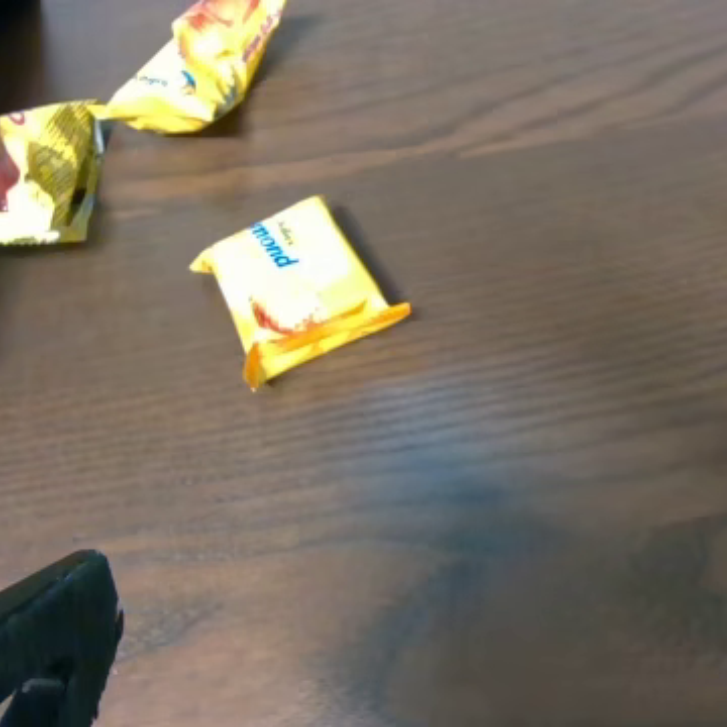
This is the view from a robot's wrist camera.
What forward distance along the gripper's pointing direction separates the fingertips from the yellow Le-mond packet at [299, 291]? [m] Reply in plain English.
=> Projected onto the approach axis, the distance from the fingertips to the yellow Le-mond packet at [299, 291] comes to 0.146m.
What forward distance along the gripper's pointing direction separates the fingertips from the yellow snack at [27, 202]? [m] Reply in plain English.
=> Projected onto the approach axis, the distance from the fingertips to the yellow snack at [27, 202] comes to 0.190m.
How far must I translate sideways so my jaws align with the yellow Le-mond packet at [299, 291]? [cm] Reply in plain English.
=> The left/right gap between the gripper fingers and the yellow Le-mond packet at [299, 291] measures 4.4cm left.
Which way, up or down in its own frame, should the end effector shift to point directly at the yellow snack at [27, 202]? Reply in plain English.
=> To aim directly at the yellow snack at [27, 202], the end effector must shift, in its own frame, up.
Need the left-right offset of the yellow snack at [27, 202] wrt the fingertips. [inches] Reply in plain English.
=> Measured sideways from the fingers, the position of the yellow snack at [27, 202] is 6.3in left.
